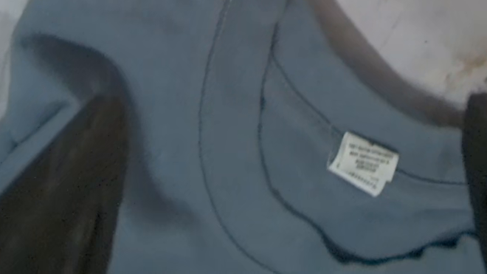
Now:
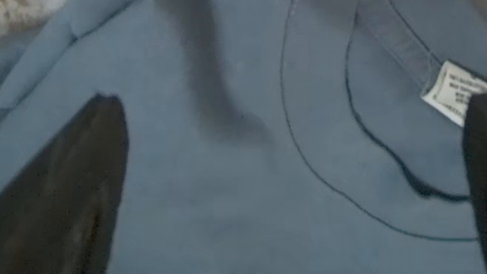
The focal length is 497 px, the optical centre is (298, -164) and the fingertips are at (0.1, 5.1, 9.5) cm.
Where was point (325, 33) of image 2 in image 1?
[236, 118]
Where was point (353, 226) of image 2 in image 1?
out of view
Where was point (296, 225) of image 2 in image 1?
out of view
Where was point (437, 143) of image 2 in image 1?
[349, 209]
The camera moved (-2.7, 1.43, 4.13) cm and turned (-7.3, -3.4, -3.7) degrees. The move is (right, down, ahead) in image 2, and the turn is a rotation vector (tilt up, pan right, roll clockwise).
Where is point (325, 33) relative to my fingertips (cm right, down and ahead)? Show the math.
In image 1: (236, 118)
Lens distortion: small
Without the rotation = (236, 118) rotated by (7.3, 3.4, 3.7) degrees = (254, 35)
Parallax in x = 254 - 325 = -71 px
Pixels from centre = 254 - 298 = -44 px
Depth = (focal length * move right - pixels from centre * move ahead) / parallax = (497 * (-2.7) - (-44) * 4.13) / (-71) = (-1341.9 - (-181.72)) / (-71) = -1160.18 / (-71) = 16.3 cm
Right of the camera: about 0.9 cm
Down from the camera: about 6.0 cm
Offset = (right, down, depth) - fingertips = (0.9, 6.0, 16.3) - (0.1, 5.1, 9.5) = (0.8, 0.9, 6.8) cm
If I closed now, would that point be between the fingertips? no
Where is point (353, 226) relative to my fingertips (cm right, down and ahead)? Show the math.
In image 1: out of view, so can't triangulate
Estimated depth: about 20.8 cm
Right of the camera: about 2.3 cm
Down from the camera: about 15.2 cm
Offset = (right, down, depth) - fingertips = (2.3, 15.2, 20.8) - (0.1, 5.1, 9.5) = (2.2, 10.1, 11.3) cm
If I closed now, would that point be between the fingertips? no
